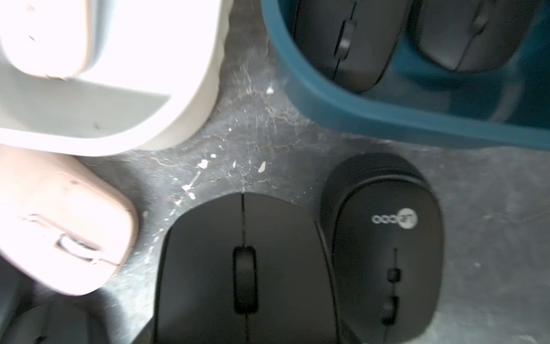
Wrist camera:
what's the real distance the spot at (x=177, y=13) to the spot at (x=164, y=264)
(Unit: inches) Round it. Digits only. 6
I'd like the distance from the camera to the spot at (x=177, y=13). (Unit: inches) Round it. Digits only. 6
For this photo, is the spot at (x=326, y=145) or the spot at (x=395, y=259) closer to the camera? spot at (x=395, y=259)
